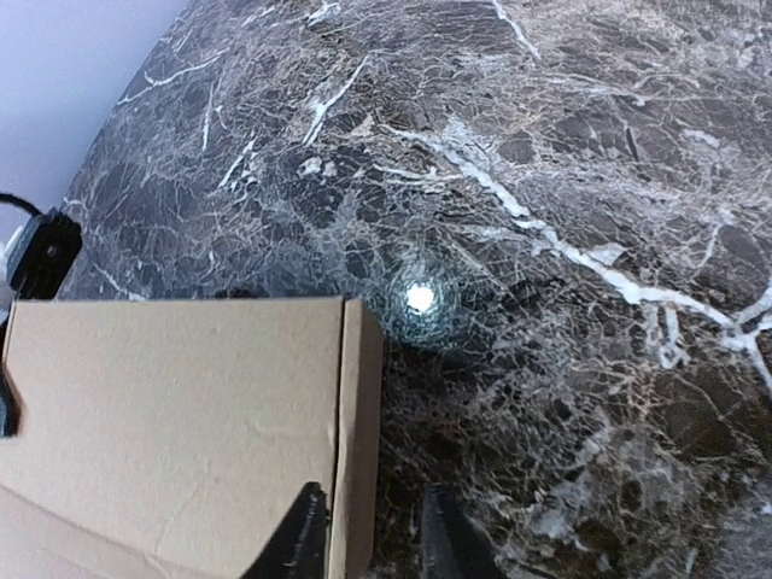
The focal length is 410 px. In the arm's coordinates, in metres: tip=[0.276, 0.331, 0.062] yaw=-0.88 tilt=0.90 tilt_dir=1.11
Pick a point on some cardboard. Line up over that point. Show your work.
Cardboard: at (181, 421)
Going straight down, the gripper lands at: (444, 478)
Offset right in the image ≈ -0.066 m
Offset up in the image ≈ 0.018 m
Image right, in the arm's axes = (cos(yaw), sin(yaw)) = (cos(-0.88), sin(-0.88)) = (0.637, -0.771)
Image up, in the arm's axes = (-sin(yaw), cos(yaw)) = (0.771, 0.637)
Move = offset right * image right + offset up * image up = -0.066 * (0.637, -0.771) + 0.018 * (0.771, 0.637) = (-0.028, 0.062) m
Goal = tip + move = (0.276, 0.331) + (-0.028, 0.062) = (0.248, 0.393) m
Distance to move = sqrt((-0.028)^2 + 0.062^2) = 0.068 m
Lined up before the move (within 0.02 m)? 0.068 >= 0.02, so no
